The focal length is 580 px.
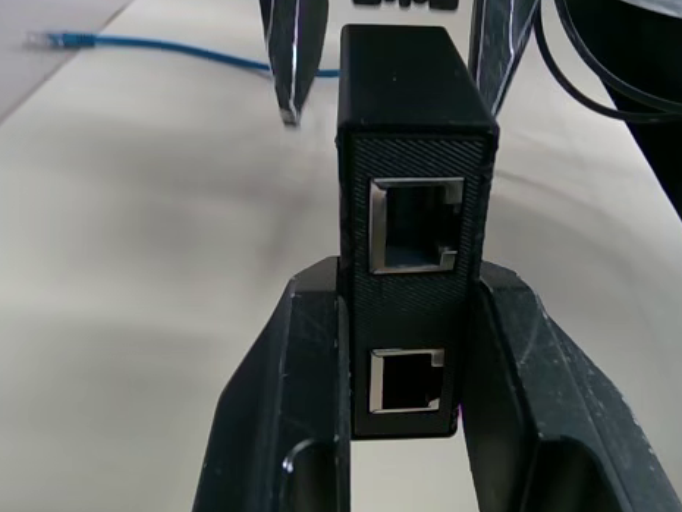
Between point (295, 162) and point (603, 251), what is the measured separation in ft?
0.584

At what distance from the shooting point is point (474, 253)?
7.8 cm

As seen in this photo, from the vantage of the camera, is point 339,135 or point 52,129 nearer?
point 339,135

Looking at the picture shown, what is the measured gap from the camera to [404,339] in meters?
0.084

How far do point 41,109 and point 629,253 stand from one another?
33.6 centimetres

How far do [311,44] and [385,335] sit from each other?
92 mm

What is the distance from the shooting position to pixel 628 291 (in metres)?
0.298

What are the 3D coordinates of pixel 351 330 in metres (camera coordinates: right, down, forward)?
(0.001, 0.011, 0.083)

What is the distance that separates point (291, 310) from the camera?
0.256 ft

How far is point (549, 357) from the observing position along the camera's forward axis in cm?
6.9

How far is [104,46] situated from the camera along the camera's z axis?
0.382m

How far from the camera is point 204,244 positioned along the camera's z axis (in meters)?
0.256

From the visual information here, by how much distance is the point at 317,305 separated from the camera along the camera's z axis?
0.079 m

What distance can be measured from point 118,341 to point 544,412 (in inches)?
7.18

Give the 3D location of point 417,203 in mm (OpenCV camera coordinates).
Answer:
(10, -7, 77)

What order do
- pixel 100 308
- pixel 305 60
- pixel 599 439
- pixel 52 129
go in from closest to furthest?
pixel 599 439, pixel 305 60, pixel 100 308, pixel 52 129

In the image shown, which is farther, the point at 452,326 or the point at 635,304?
the point at 635,304

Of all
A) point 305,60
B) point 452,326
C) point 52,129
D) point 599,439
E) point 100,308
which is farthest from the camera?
point 52,129

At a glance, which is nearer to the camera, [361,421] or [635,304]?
[361,421]

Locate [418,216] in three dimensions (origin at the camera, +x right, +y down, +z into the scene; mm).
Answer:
(10, -5, 77)

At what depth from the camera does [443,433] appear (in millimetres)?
91

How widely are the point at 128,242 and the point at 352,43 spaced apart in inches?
7.21

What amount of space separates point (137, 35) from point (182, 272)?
0.775 ft
